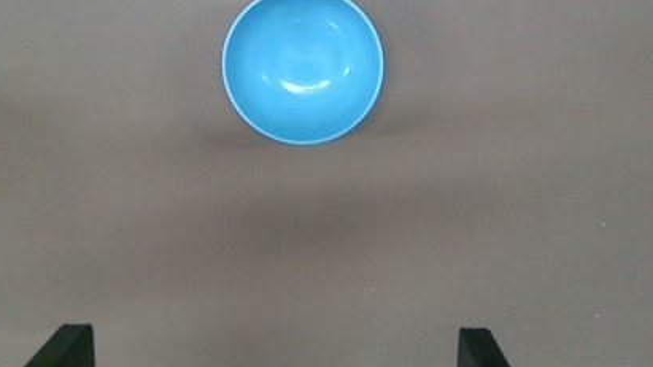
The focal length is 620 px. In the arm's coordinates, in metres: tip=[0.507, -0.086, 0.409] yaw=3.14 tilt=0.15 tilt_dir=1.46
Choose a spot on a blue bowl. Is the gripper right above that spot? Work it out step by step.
Blue bowl: at (304, 53)
Going straight down, the gripper lands at: (313, 74)
Error right in the image: about -0.008 m
Error up in the image: about 0.019 m
Image right, in the arm's axes = (cos(yaw), sin(yaw)) = (cos(3.14), sin(3.14)) = (-1.000, 0.002)
Image up, in the arm's axes = (-sin(yaw), cos(yaw)) = (-0.002, -1.000)
Move = error right * image right + error up * image up = -0.008 * (-1.000, 0.002) + 0.019 * (-0.002, -1.000) = (0.008, -0.019) m
New position = tip + move = (0.507, -0.086) + (0.008, -0.019) = (0.515, -0.105) m
Length of the move = sqrt(0.008^2 + (-0.019)^2) = 0.021 m
Lined up (within 0.02 m)? 0.021 >= 0.02, so no
